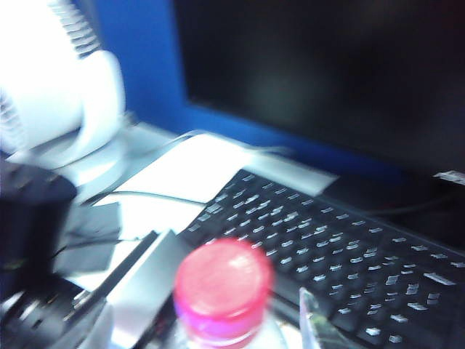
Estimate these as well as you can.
Were the two exactly the same model, which would appear tinier in this gripper's view, the white fan seen at (x=61, y=94) or the cap seen at (x=221, y=287)?
the white fan
If this camera image were flipped horizontally twice, which side of the white fan seen at (x=61, y=94) would the monitor seen at (x=327, y=66) be on: right or left?
right
Was the camera aimed too far right to have the monitor seen at (x=327, y=66) centred?
no
